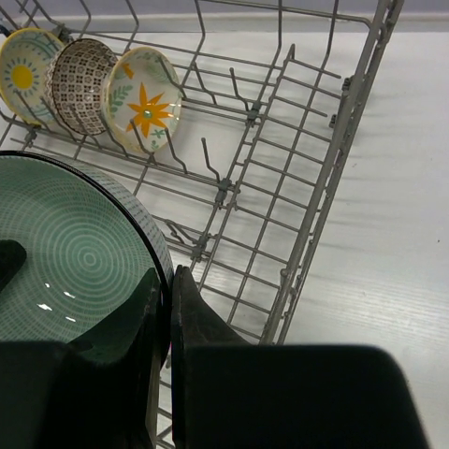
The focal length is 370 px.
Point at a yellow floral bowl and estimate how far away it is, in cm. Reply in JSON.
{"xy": [140, 94], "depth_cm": 47.8}
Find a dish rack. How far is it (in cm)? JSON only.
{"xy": [238, 198], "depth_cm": 45.5}
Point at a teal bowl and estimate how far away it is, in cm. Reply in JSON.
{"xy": [91, 240], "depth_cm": 18.2}
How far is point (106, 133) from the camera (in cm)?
51.4
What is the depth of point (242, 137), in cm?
46.4
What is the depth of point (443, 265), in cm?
39.9
